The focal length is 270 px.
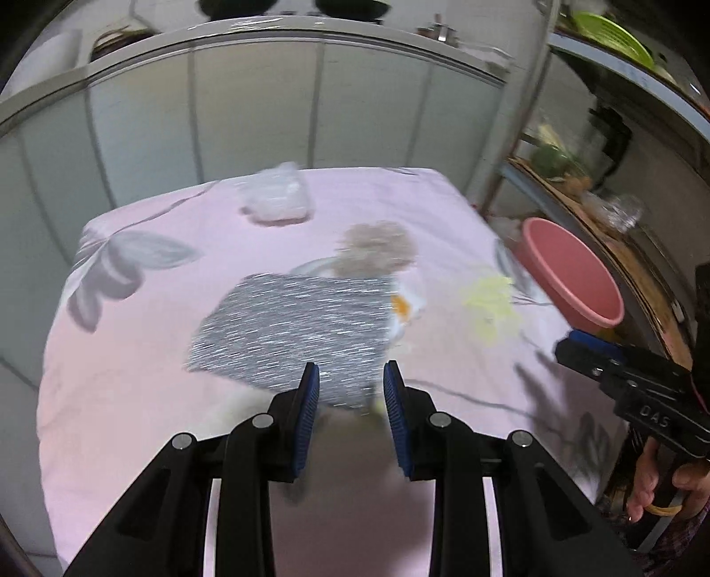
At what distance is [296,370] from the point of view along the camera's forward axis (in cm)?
16.6

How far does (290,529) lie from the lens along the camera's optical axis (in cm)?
11.2

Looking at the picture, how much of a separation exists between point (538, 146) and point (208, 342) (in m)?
0.723

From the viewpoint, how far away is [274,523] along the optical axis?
11.3 cm

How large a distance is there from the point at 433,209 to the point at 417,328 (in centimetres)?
18.3

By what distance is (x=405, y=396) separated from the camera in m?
0.094

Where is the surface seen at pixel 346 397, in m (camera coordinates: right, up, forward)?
(-0.004, -0.059, 0.163)

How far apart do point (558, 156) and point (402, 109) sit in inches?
23.67

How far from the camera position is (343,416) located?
0.536 feet

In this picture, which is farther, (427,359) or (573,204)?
(573,204)

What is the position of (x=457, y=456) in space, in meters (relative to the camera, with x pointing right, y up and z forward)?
(0.028, -0.041, 0.061)

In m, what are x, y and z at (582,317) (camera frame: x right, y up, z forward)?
(0.299, -0.020, 0.264)

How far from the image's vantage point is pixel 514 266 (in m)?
0.279

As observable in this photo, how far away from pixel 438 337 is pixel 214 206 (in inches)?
10.44

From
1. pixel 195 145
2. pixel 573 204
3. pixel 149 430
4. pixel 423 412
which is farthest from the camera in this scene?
pixel 195 145

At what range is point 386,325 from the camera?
0.174m

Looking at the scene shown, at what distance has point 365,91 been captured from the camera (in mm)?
722

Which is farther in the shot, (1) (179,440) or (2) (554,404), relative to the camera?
(2) (554,404)

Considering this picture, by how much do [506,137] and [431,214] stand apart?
17.79 inches

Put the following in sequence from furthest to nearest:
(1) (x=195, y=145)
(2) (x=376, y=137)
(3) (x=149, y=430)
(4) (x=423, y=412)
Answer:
(2) (x=376, y=137)
(1) (x=195, y=145)
(3) (x=149, y=430)
(4) (x=423, y=412)

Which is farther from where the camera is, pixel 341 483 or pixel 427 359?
pixel 427 359

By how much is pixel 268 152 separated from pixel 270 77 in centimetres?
27.6

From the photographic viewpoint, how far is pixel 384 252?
0.718 ft
